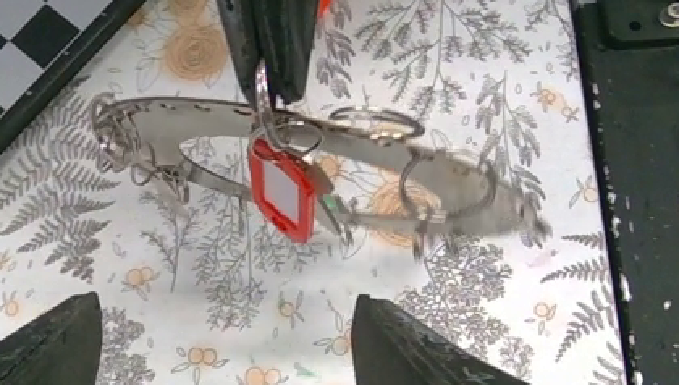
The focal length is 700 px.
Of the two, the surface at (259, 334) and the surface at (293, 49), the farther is the surface at (259, 334).
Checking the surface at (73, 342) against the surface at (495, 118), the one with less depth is the surface at (73, 342).
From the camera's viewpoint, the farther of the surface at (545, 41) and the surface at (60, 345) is the surface at (545, 41).
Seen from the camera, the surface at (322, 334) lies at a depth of 395 mm.
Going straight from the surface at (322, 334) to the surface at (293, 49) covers 272 mm.
